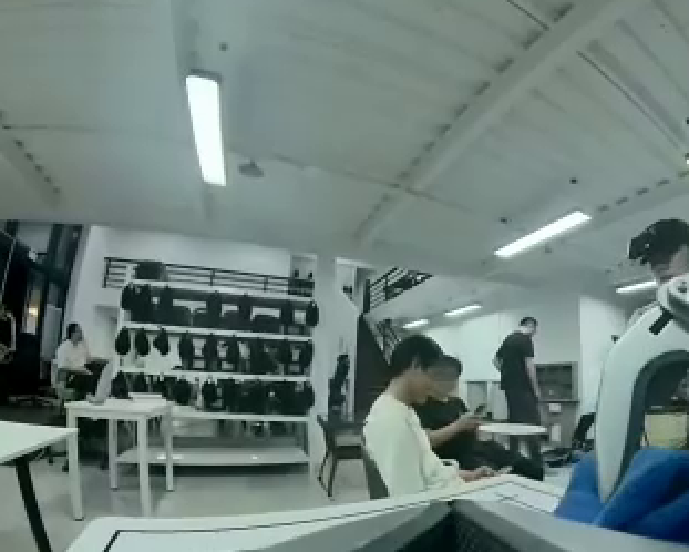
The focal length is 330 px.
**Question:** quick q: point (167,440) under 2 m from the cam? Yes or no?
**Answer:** no

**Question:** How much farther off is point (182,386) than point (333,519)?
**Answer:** 2.67 m

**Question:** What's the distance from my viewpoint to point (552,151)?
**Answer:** 2.30 m

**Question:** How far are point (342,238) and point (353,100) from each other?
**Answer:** 2.24 m

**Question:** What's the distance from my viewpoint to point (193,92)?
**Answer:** 1.84 m

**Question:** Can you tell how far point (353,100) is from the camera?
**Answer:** 2.28 m

